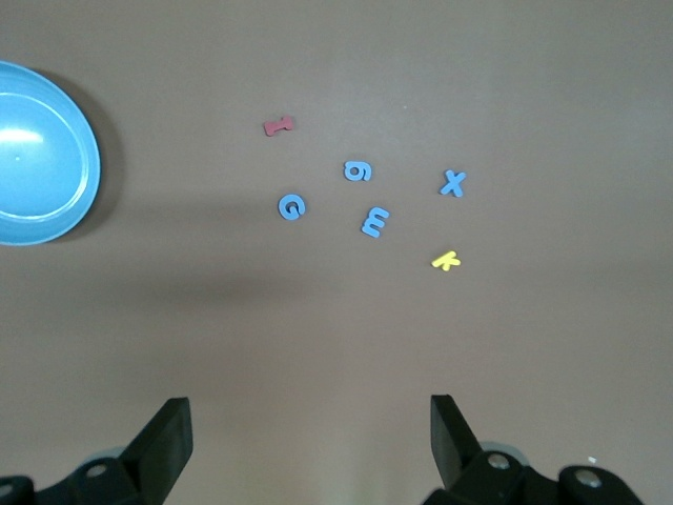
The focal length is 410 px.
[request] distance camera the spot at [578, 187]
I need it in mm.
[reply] 542 mm
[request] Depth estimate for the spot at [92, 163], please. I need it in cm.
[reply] 46.8 cm
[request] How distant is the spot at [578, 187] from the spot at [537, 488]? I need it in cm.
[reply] 54.0 cm
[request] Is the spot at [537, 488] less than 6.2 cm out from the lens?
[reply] no
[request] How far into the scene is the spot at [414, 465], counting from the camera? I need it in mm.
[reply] 614 mm
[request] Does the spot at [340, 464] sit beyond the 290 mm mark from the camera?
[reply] yes
